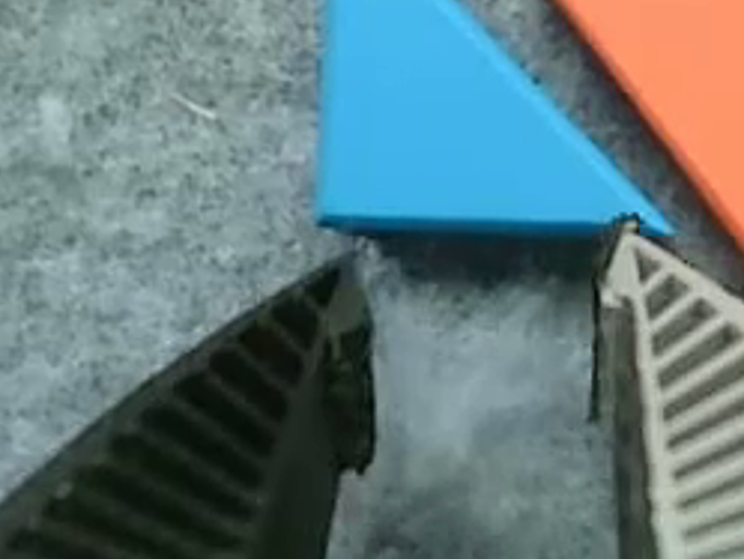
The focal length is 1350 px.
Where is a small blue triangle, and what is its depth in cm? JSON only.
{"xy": [434, 106], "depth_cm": 12.7}
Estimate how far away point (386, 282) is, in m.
0.136
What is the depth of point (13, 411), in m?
0.140
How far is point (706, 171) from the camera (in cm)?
12.2
